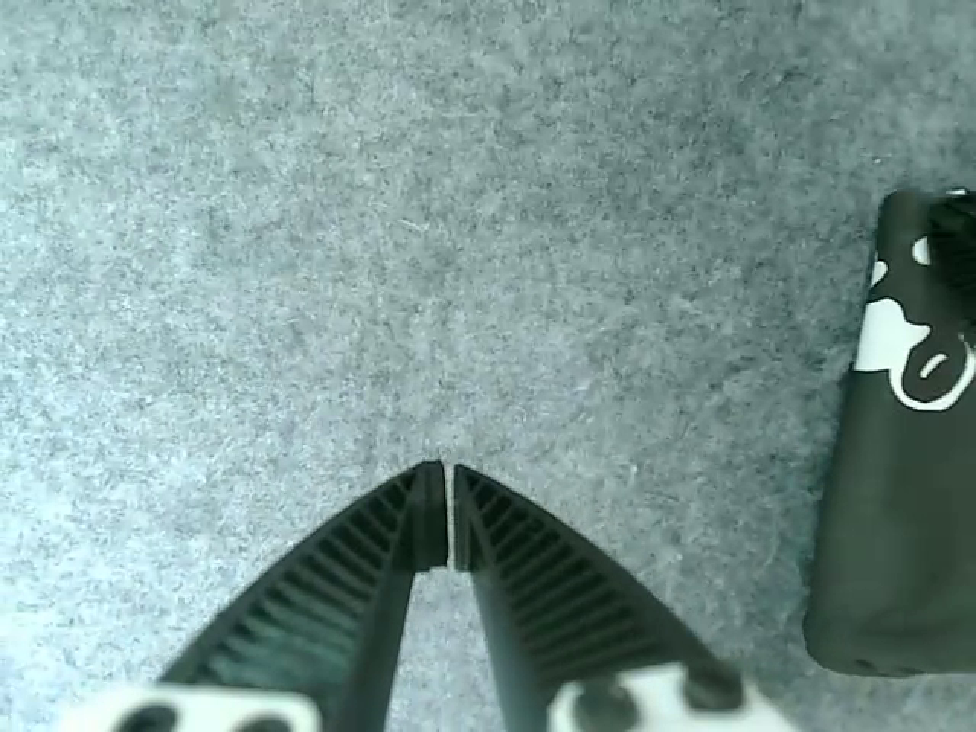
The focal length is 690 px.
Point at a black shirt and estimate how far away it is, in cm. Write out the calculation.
Pixel: (898, 505)
Edges: (889, 194), (889, 676)
Apparent span = 676 - 194 = 482 px
Actual span ≈ 16.3 cm
Depth = focal length * actual span / apparent span = 690 * 16.3 / 482 = 23.3 cm
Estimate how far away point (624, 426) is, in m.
0.233
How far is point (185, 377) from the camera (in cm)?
23.0
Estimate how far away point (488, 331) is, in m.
0.226
